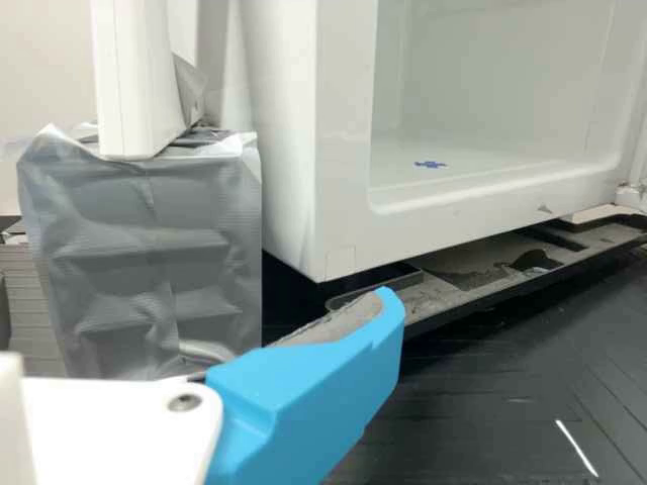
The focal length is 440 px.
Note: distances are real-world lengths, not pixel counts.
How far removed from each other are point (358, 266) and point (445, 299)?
5.1 centimetres

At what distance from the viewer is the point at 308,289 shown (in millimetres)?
305

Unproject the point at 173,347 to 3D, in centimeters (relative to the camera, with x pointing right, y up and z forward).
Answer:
(-7.4, -5.1, 21.3)

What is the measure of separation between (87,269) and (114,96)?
2.90 inches

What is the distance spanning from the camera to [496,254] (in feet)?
1.022

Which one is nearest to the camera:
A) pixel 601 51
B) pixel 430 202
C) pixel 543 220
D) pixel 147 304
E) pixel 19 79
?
pixel 147 304

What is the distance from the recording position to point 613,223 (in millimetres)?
379

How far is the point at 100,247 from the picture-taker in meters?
0.189

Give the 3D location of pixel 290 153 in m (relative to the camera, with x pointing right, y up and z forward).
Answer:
(-0.018, 0.044, 0.219)

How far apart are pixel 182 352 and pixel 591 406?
0.626ft

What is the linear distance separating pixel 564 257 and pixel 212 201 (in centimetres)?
23.7

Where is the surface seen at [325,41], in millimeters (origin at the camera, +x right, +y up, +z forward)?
(-1, 86, 191)

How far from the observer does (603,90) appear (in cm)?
36.6

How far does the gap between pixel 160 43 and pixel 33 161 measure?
71mm

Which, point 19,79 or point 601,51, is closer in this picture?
point 601,51

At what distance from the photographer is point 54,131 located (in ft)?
0.555

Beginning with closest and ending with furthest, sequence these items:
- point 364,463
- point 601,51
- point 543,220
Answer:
point 364,463 → point 543,220 → point 601,51

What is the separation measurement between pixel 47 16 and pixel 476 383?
2.985ft

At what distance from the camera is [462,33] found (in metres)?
0.465

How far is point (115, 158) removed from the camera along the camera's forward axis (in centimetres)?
17.5

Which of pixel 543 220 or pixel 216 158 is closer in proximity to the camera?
pixel 216 158

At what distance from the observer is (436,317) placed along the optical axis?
22.2cm

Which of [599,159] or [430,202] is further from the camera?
[599,159]
